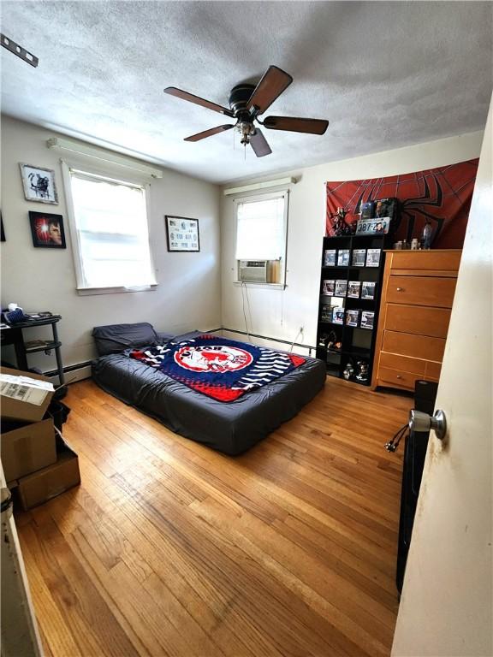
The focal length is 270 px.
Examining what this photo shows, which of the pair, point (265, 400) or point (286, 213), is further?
point (286, 213)

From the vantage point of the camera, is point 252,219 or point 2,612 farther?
point 252,219

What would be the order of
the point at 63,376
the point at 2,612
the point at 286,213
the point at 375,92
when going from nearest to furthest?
the point at 2,612, the point at 375,92, the point at 63,376, the point at 286,213

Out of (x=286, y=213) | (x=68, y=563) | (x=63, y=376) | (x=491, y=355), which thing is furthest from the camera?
(x=286, y=213)

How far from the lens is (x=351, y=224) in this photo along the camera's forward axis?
3.25 m

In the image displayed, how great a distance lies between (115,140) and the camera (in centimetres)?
286

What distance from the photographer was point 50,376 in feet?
9.69

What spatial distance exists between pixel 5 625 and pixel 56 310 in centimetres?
295

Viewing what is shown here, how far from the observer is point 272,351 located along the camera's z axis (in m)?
3.29

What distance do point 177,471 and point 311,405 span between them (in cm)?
144

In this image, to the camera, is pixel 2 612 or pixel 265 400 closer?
pixel 2 612

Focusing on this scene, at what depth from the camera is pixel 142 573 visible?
124 cm

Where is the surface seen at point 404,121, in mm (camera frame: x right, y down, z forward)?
(1363, -1784, 2365)

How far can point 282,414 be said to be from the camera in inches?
92.4

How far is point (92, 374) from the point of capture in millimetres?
3176

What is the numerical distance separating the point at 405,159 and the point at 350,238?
954 mm

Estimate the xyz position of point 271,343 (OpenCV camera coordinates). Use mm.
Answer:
(399, 237, 4328)

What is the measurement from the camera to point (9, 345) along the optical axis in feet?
8.36

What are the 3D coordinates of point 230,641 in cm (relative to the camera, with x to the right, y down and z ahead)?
(-6, 117, 103)

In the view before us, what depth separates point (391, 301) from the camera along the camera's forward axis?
278 cm

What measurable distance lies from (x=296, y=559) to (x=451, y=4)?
9.04ft

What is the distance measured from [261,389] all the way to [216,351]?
1048 millimetres

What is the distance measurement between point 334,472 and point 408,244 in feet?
7.94
